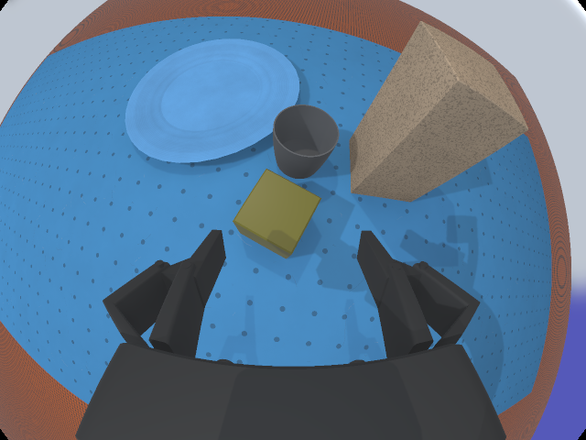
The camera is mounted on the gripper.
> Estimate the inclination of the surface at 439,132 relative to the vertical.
0°.
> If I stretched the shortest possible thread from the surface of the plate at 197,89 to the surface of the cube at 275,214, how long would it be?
2 inches.
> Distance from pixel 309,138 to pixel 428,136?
6 inches.
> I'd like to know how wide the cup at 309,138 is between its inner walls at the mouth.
2 inches.
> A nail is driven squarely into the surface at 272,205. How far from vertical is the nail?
0°.
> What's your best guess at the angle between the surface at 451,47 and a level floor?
0°.
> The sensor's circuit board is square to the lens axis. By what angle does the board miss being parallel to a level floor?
15°.
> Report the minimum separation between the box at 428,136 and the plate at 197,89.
3 inches.
